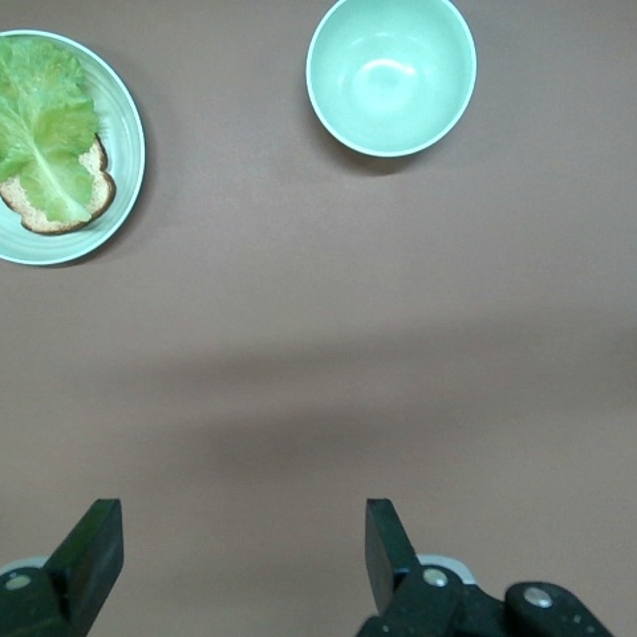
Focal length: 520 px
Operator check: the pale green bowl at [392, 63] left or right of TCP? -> Right
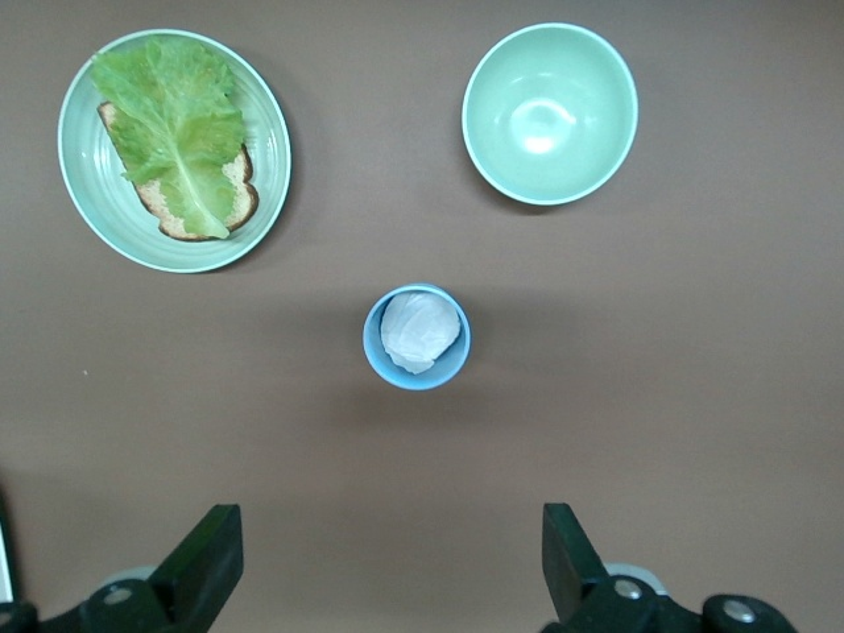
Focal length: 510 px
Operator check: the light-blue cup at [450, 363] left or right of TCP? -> Right
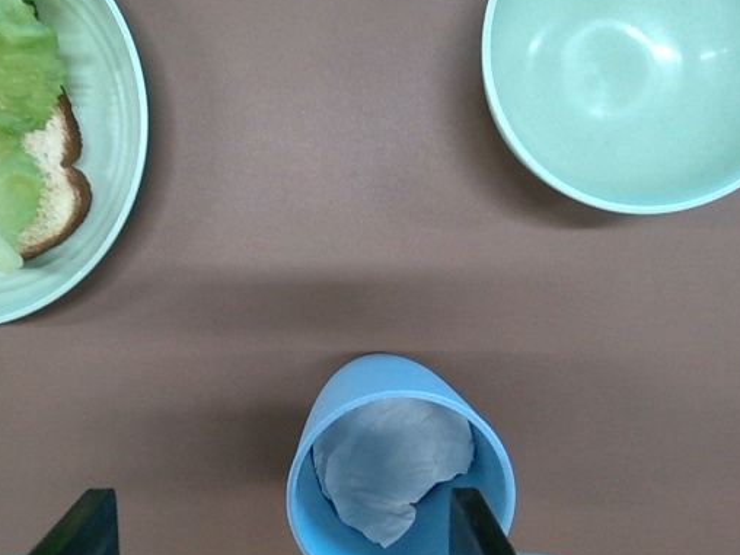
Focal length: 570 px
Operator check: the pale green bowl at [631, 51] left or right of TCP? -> Right
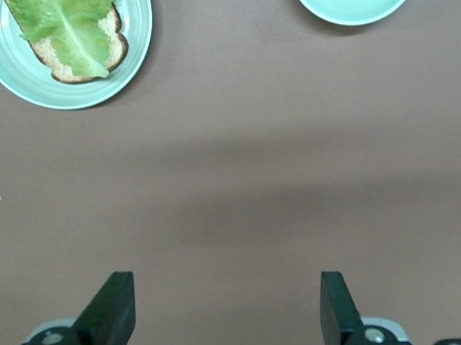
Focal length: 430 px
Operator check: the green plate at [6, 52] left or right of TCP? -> Left
